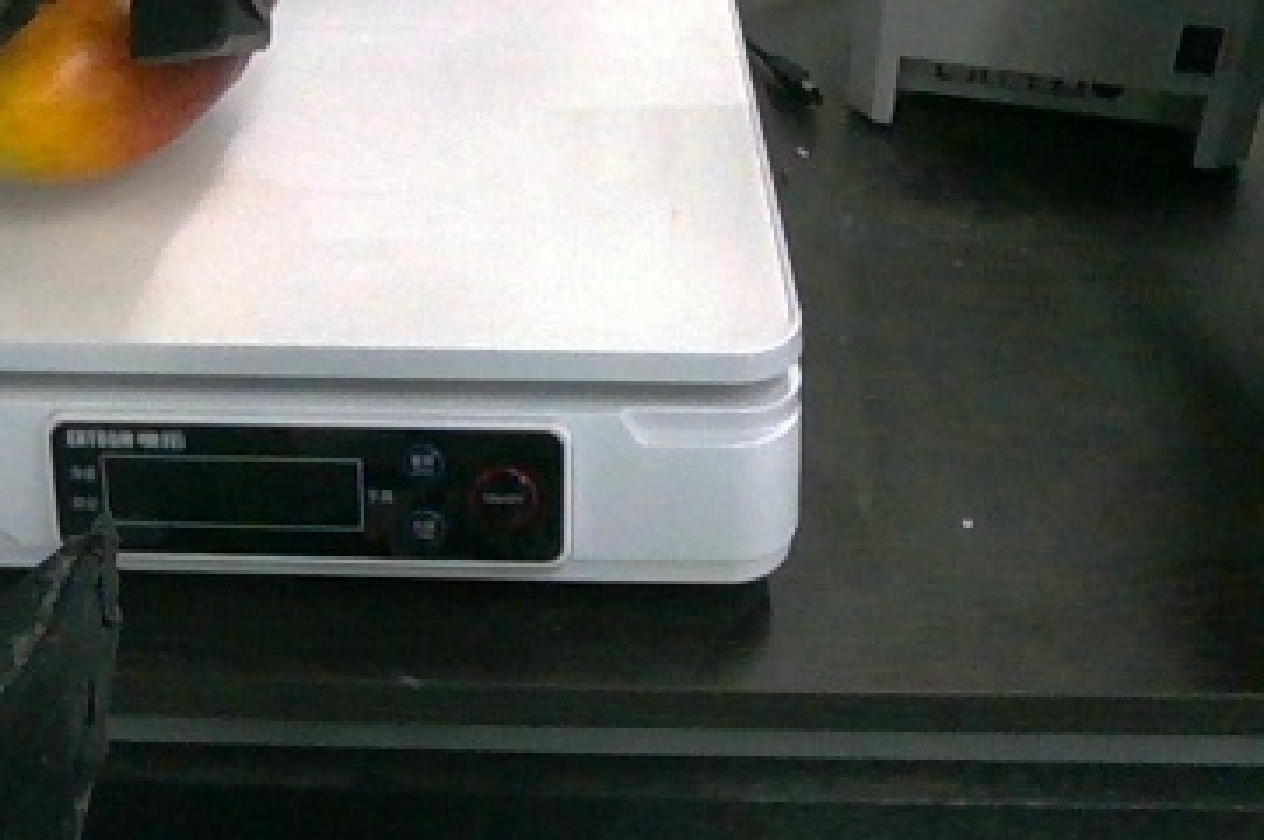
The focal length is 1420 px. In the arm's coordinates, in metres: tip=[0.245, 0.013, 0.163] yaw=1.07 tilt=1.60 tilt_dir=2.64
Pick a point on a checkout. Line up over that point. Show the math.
Checkout: at (1052, 400)
Spot straight below the gripper: below the image
Gap right in the image: about 0.163 m
Gap up in the image: about 0.324 m
Image right, in the arm's axes = (cos(yaw), sin(yaw)) = (cos(1.07), sin(1.07)) = (0.480, 0.877)
Image up, in the arm's axes = (-sin(yaw), cos(yaw)) = (-0.877, 0.480)
Move = gap right * image right + gap up * image up = 0.163 * (0.480, 0.877) + 0.324 * (-0.877, 0.480) = (-0.206, 0.298) m
Goal = tip + move = (0.245, 0.013) + (-0.206, 0.298) = (0.039, 0.311) m
Length of the move = sqrt((-0.206)^2 + 0.298^2) = 0.362 m
Lined up to begin with (within 0.02 m)? 0.362 >= 0.02, so no
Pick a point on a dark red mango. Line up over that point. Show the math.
Dark red mango: at (71, 106)
Spot straight below the gripper: below the image
Gap right in the image: about -0.139 m
Gap up in the image: about 0.273 m
Image right, in the arm's axes = (cos(yaw), sin(yaw)) = (cos(1.07), sin(1.07)) = (0.480, 0.877)
Image up, in the arm's axes = (-sin(yaw), cos(yaw)) = (-0.877, 0.480)
Move = gap right * image right + gap up * image up = -0.139 * (0.480, 0.877) + 0.273 * (-0.877, 0.480) = (-0.306, 0.009) m
Goal = tip + move = (0.245, 0.013) + (-0.306, 0.009) = (-0.061, 0.022) m
Length of the move = sqrt((-0.306)^2 + 0.009^2) = 0.306 m
Lined up to begin with (within 0.02 m)? 0.306 >= 0.02, so no
